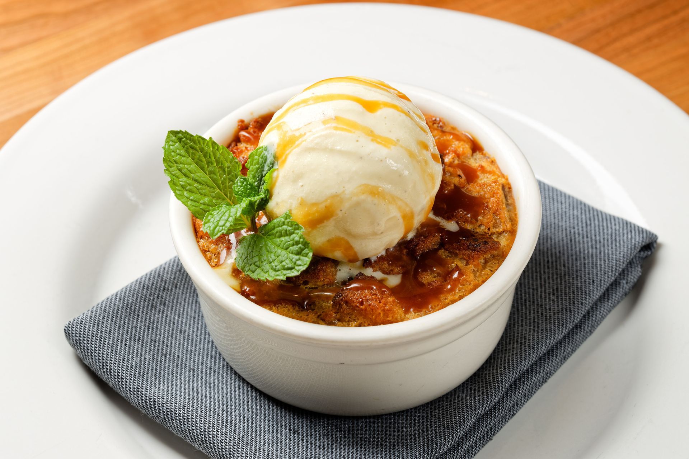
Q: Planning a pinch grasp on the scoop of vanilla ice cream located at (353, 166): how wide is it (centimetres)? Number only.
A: 5.0
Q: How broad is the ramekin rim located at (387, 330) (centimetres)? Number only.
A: 10.0
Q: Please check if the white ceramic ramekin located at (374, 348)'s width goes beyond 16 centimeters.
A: no
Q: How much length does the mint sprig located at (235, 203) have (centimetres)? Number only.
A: 5.4
